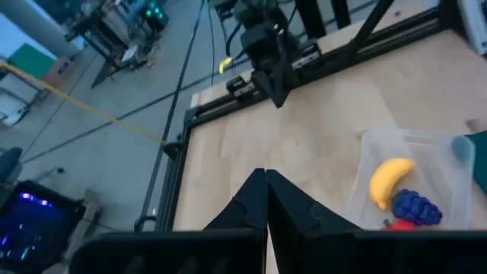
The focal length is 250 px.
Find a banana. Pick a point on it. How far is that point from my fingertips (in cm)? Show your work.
Where the fingertips would meet: at (268, 182), depth ≈ 11.0 cm
Banana: at (396, 167), depth ≈ 40.0 cm
Ahead = object depth - fingertip depth = 40.0 - 11.0 = 29.0 cm
Right of the fingertips ≈ 23.7 cm
Down from the fingertips ≈ 2.6 cm
Straight-line distance = √(ahead² + right² + down²) = √(29.0² + 23.7² + 2.6²) = 37.5 cm
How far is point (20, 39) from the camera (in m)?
5.233
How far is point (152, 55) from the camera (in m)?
4.163
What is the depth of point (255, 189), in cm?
8.4
